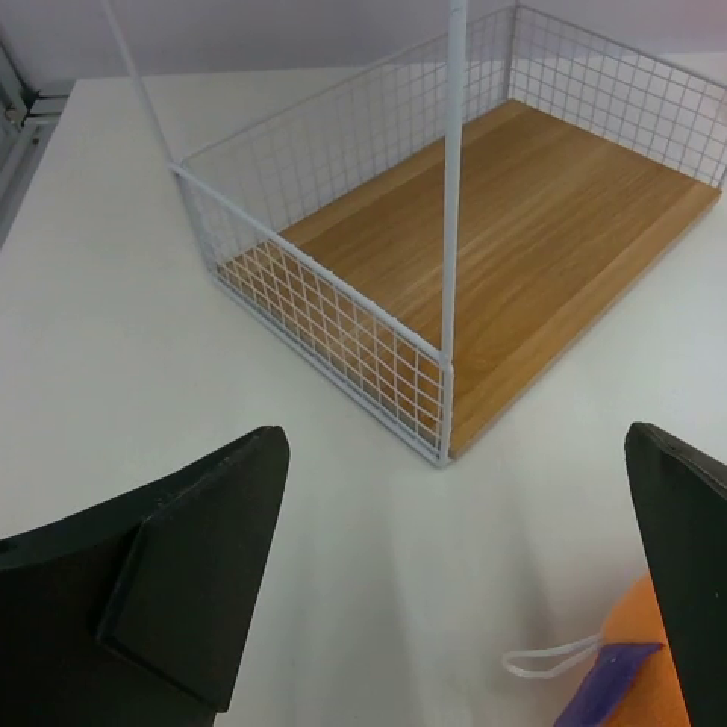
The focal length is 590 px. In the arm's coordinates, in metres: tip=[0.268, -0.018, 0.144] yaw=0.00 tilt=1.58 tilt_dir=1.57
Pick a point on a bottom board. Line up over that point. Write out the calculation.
Bottom board: pixel (568, 215)
Spot straight below the gripper: (448, 611)
Error right in the picture ~ 0.077 m
Error up in the picture ~ 0.252 m
Picture right, in the arm's axes = (cos(yaw), sin(yaw)) = (cos(0.00), sin(0.00)) = (1.000, 0.000)
Picture up, in the arm's axes = (-sin(yaw), cos(yaw)) = (0.000, 1.000)
Move = error right * picture right + error up * picture up = 0.077 * (1.000, 0.000) + 0.252 * (0.000, 1.000) = (0.077, 0.252) m
Target = tip + move = (0.268, -0.018) + (0.077, 0.252) = (0.345, 0.234) m
Length of the move = sqrt(0.077**2 + 0.252**2) = 0.264 m
Lined up before moving (within 0.02 m)? 0.264 >= 0.02, so no
